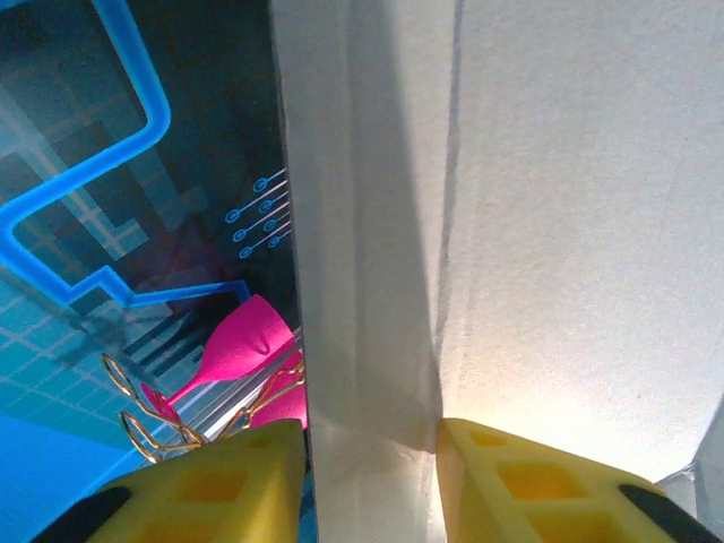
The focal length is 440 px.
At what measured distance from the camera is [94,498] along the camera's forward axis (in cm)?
6.2

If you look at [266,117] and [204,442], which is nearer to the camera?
[266,117]

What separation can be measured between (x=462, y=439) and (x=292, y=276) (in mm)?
590

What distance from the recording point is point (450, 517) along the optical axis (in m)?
0.077

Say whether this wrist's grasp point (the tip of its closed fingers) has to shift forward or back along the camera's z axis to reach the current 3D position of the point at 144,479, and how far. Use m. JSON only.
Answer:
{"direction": "back", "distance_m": 0.026}

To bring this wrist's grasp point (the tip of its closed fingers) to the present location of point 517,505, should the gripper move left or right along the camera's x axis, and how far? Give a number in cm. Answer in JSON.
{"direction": "right", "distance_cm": 2.0}

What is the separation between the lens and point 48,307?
0.361m

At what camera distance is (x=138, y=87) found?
0.953 feet

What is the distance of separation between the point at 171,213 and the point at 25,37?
17.5 cm

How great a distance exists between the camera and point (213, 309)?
1.823 ft

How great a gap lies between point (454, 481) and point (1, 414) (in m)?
0.494

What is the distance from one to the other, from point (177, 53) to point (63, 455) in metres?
0.495

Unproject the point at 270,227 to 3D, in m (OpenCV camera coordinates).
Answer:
(-0.110, -0.057, 0.524)

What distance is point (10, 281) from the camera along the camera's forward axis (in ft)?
1.050

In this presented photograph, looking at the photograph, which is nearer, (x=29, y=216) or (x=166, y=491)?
(x=166, y=491)

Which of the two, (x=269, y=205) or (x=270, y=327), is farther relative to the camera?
(x=270, y=327)

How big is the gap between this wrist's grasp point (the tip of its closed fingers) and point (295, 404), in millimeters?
457

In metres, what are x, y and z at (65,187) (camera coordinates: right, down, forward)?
(-0.205, -0.061, 0.301)

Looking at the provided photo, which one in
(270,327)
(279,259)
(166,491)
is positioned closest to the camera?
(166,491)

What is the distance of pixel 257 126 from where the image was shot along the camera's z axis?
1.290 ft

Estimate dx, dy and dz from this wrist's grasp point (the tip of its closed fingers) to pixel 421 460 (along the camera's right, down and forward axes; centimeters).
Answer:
(1.1, 0.5, 0.1)

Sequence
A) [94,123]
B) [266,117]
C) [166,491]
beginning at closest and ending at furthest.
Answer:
[166,491] → [94,123] → [266,117]

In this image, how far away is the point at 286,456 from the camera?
0.074m

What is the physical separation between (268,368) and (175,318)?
0.411 feet

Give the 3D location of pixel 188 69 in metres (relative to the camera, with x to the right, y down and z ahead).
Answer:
(-0.123, -0.145, 0.308)

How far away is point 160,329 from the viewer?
0.502m

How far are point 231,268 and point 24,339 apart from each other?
21.1 cm
